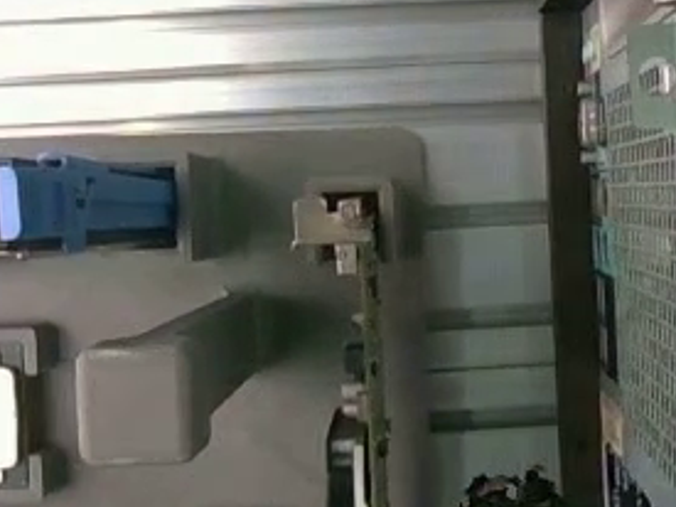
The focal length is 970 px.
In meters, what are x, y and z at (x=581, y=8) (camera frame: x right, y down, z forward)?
(0.088, -0.089, 0.342)

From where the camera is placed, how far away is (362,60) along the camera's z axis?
0.375 meters

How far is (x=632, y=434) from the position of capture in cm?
29.7

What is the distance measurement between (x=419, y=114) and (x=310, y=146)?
1.71 inches

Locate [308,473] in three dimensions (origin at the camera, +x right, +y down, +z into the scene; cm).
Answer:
(-1.1, 8.5, 38.2)

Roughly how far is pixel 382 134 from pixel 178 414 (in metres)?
0.167

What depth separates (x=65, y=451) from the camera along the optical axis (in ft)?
1.280

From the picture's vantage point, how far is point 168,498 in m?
0.387

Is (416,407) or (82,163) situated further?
(416,407)

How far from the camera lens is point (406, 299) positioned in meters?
0.376

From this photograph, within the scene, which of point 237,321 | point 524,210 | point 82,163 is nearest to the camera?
point 82,163

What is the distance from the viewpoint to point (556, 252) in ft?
1.162

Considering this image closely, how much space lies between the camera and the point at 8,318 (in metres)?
0.388

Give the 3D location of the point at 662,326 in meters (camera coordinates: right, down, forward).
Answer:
(0.086, 0.019, 0.250)

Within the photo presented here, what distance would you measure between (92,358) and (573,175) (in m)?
0.189

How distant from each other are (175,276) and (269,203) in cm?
4.5

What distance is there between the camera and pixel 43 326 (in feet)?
1.265

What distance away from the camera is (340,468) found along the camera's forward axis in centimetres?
30.4

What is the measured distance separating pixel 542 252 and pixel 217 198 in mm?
126

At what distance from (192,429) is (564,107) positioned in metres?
0.186

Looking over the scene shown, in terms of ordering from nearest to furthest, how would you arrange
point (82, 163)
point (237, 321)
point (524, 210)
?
point (82, 163)
point (237, 321)
point (524, 210)

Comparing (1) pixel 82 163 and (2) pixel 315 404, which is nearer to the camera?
(1) pixel 82 163

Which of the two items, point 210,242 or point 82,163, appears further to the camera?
point 210,242
